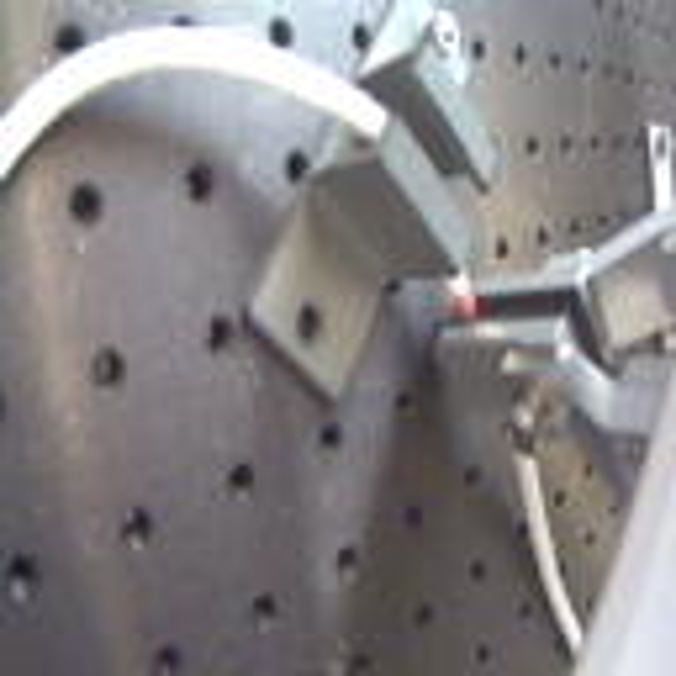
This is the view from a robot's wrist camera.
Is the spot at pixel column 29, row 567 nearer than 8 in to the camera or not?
yes
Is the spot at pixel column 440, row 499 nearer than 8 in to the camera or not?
yes
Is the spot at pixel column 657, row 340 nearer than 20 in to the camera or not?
yes
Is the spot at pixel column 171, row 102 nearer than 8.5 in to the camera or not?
yes
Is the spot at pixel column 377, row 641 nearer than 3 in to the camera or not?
no
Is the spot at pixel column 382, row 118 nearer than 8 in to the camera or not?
yes
